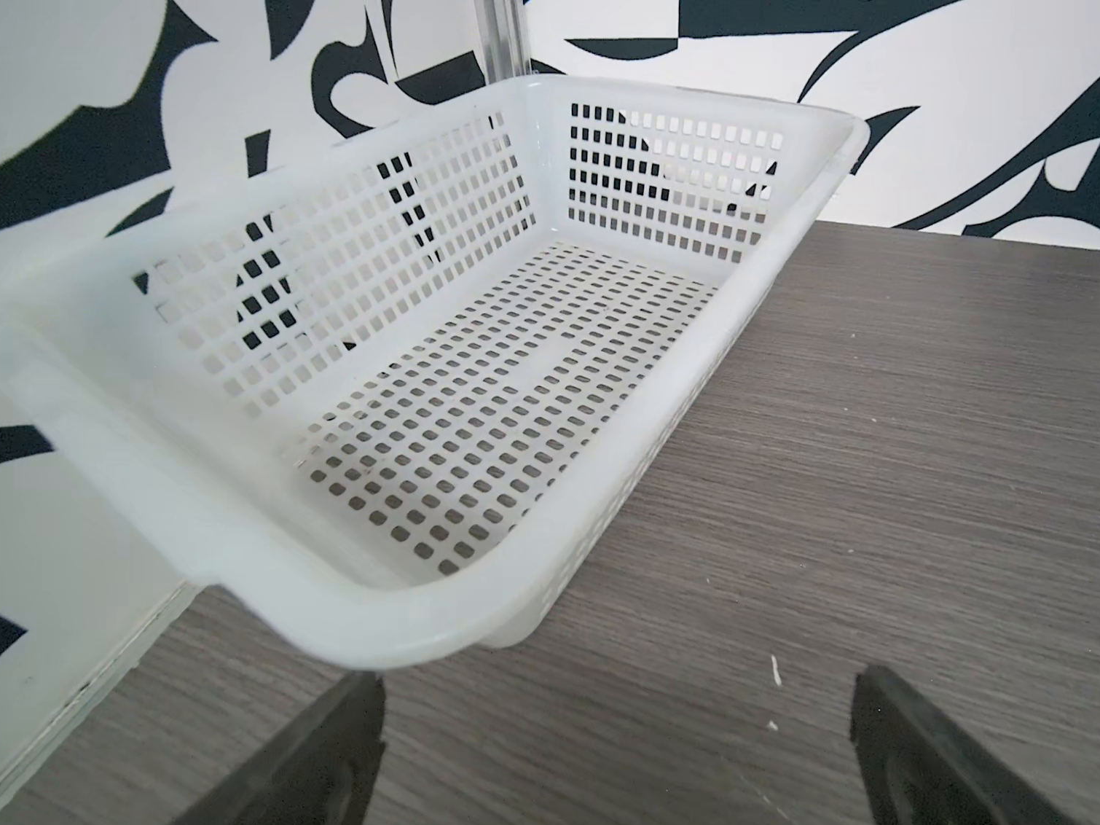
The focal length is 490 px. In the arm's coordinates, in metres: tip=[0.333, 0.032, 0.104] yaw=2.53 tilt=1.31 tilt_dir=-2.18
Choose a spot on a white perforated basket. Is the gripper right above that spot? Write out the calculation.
White perforated basket: pixel (409, 341)
Going straight down, the gripper lands at: (616, 824)
Offset right in the image ≈ -0.133 m
Offset up in the image ≈ 0.242 m
Image right, in the arm's axes = (cos(yaw), sin(yaw)) = (cos(2.53), sin(2.53)) = (-0.819, 0.574)
Image up, in the arm's axes = (-sin(yaw), cos(yaw)) = (-0.574, -0.819)
Move = offset right * image right + offset up * image up = -0.133 * (-0.819, 0.574) + 0.242 * (-0.574, -0.819) = (-0.030, -0.275) m
Target = tip + move = (0.333, 0.032) + (-0.030, -0.275) = (0.303, -0.243) m
Length of the move = sqrt((-0.030)^2 + (-0.275)^2) = 0.277 m
Lined up (within 0.02 m)? 0.277 >= 0.02, so no
